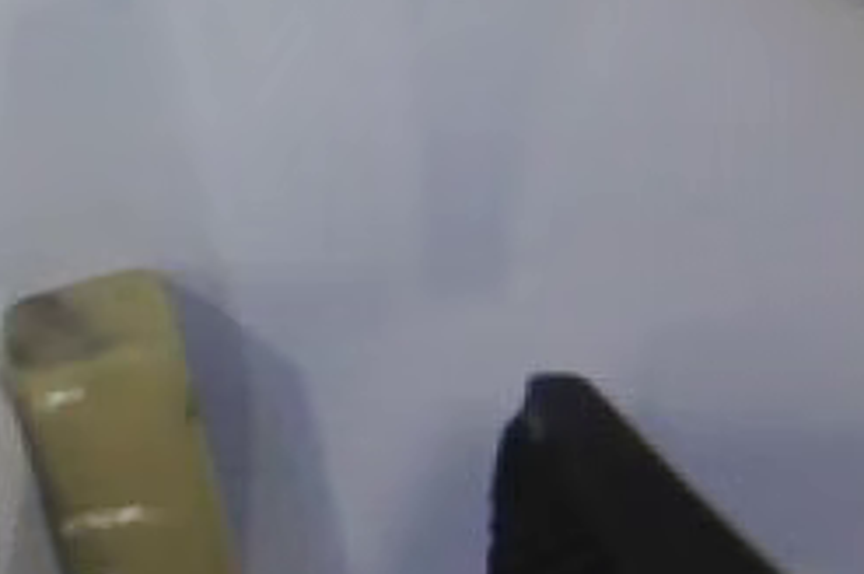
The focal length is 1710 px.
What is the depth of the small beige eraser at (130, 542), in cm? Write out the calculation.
Real span ≈ 1.2 cm
Edge pixels: (56, 560), (227, 519)
Span in the image = √((227 - 56)² + (560 - 519)²) = 176 px
Distance from the camera = focal length × real span / span in the image = 1710 × 1.2 / 176 = 11.7 cm
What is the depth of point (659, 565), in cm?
9.1
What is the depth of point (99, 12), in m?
0.132
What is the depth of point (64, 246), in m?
0.134
